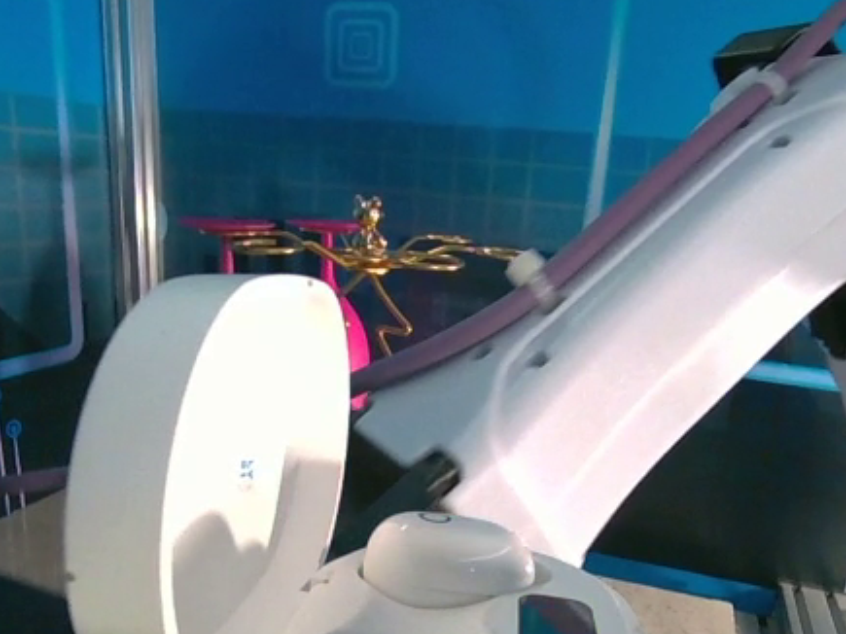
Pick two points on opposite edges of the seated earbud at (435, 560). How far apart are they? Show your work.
Physical span ≈ 1.9 cm
Edge pixels: (365, 556), (534, 567)
Span in pixels = sqrt((534 - 365)^2 + (567 - 556)^2) = 169 px
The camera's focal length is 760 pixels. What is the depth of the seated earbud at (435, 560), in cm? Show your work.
Distance = focal length * physical span / span in pixels = 760 * 1.9 / 169 = 8.5 cm
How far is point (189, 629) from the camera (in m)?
0.063
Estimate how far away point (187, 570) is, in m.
0.064
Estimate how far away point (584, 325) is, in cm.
19.0
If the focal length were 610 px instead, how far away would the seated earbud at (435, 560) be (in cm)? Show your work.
Distance = focal length * physical span / span in pixels = 610 * 1.9 / 169 = 6.9 cm
